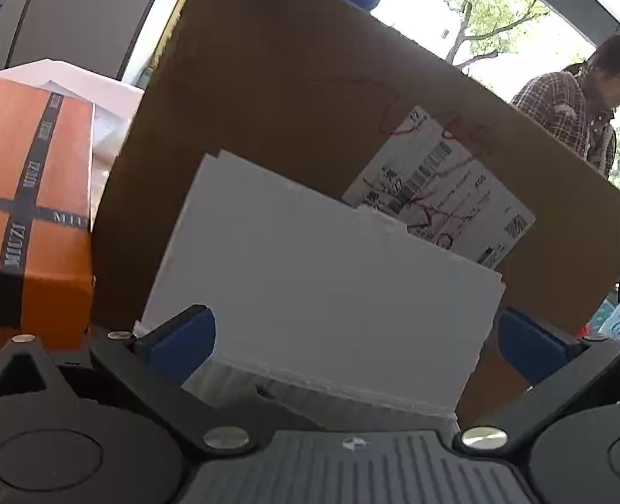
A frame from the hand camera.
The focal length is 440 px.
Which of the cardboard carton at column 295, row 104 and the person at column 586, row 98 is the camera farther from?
The person.
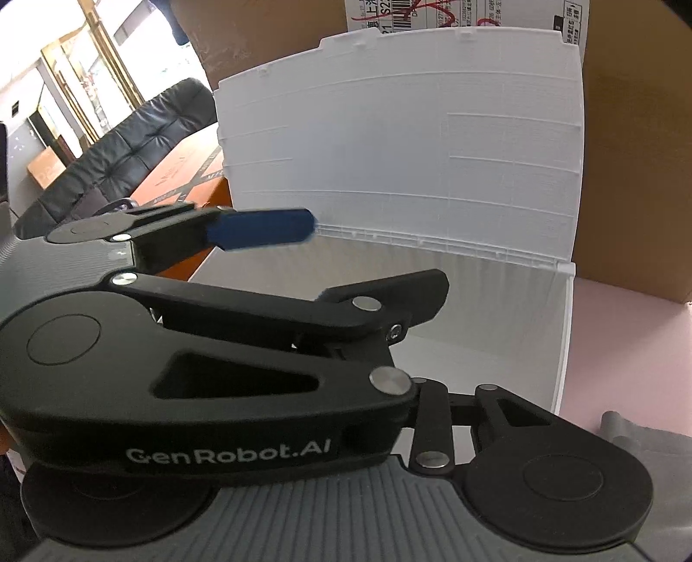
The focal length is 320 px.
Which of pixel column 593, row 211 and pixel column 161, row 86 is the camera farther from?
Pixel column 161, row 86.
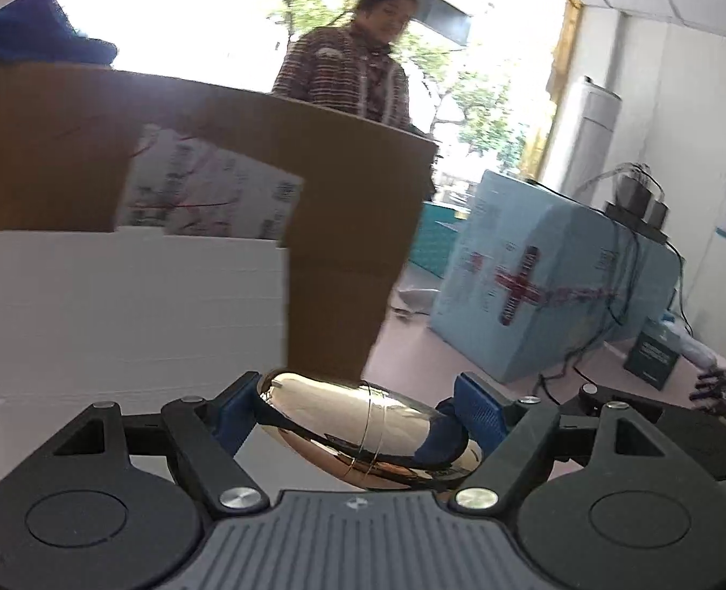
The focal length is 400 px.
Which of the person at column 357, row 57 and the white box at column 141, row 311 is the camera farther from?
The person.
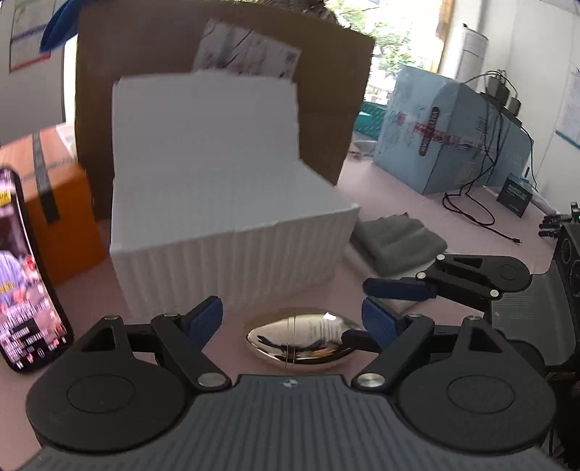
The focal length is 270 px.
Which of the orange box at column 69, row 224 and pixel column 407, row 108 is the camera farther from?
Pixel column 407, row 108.
